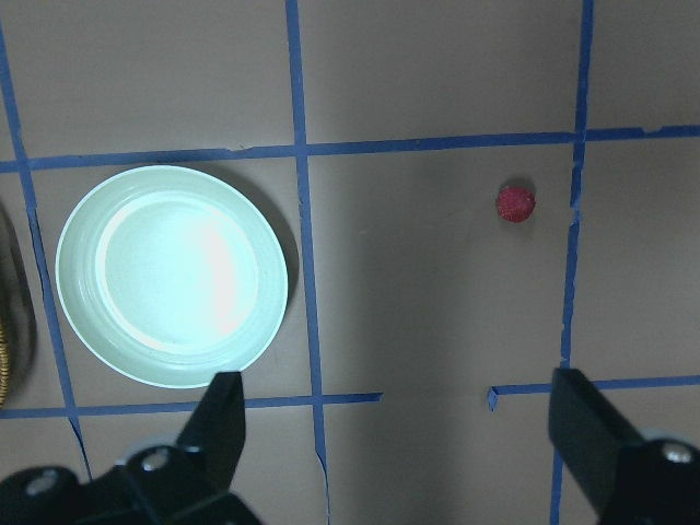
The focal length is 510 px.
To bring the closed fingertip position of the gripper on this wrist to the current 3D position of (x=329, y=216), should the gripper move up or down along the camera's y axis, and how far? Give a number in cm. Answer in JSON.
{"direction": "up", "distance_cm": 7.8}

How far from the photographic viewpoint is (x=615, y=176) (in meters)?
0.45

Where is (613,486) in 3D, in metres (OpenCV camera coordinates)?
(0.054, 0.048, 0.109)

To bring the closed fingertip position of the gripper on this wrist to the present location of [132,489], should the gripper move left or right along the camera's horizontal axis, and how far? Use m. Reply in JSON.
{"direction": "left", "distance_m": 0.053}

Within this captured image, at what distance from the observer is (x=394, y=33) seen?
0.42 metres

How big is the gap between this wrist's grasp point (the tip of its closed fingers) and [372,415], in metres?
0.36

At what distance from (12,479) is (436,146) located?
0.39 meters

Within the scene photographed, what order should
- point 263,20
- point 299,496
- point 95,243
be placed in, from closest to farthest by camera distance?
point 263,20
point 95,243
point 299,496

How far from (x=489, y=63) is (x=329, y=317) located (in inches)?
10.26

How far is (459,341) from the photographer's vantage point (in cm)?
48.7

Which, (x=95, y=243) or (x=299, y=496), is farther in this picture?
(x=299, y=496)

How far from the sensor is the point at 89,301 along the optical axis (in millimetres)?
456

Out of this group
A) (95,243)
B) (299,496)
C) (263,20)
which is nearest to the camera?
(263,20)

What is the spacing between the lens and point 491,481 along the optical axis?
1.728ft

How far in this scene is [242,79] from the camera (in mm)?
423

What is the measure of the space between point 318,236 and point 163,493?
373 mm

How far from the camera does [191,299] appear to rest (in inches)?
18.33

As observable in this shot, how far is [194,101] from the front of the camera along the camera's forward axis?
16.82 inches

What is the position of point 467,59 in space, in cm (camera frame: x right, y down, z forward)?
(9.0, -16.5, 42.2)

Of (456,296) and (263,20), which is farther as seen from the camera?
(456,296)

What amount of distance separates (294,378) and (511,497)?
260 mm

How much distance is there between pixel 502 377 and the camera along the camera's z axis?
0.50 meters

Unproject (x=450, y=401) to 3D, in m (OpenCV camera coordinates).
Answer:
(0.090, 0.139, 0.503)

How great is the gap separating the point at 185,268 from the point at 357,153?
7.24 inches

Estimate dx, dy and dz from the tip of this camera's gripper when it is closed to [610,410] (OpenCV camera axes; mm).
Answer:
(48, -3, -39)

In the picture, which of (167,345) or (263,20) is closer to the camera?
(263,20)

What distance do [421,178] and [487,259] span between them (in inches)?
3.79
